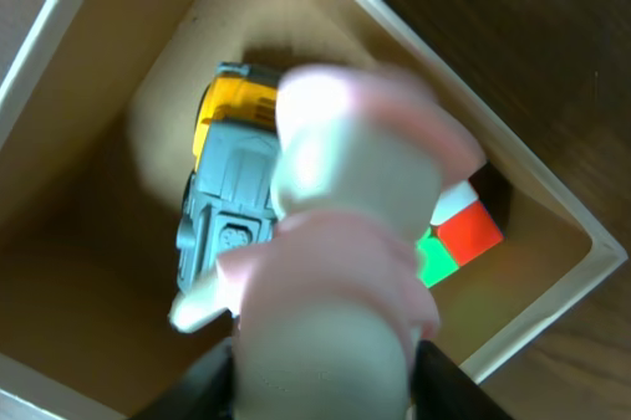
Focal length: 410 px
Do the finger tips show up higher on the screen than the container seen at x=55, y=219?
no

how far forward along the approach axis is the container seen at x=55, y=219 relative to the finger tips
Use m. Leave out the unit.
0.131

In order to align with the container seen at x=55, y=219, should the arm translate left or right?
left

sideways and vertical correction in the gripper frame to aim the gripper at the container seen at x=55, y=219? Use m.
0.152 to the left, 0.020 down

